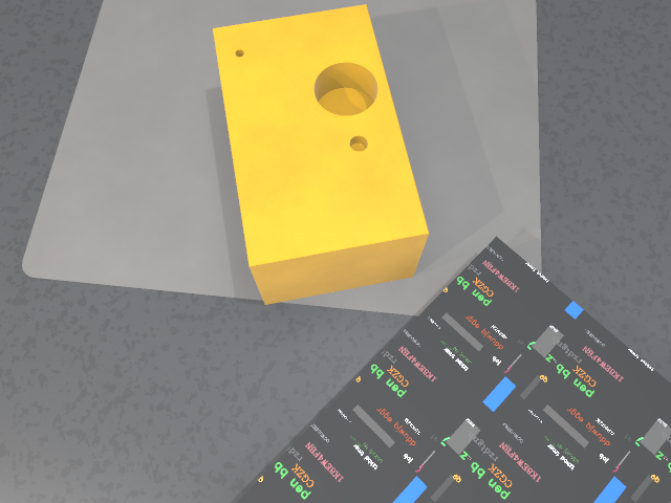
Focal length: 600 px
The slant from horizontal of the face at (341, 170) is 0 deg.
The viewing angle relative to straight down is 21 deg.
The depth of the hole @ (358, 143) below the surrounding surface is 0.3 inches.
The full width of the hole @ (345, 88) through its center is 1.6 inches.
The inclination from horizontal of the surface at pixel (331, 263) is 90 deg.
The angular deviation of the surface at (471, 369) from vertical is 90 deg.
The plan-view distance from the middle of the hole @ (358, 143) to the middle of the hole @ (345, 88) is 1.6 inches.
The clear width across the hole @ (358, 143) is 0.4 inches.
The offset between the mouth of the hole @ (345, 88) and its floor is 1.0 inches.
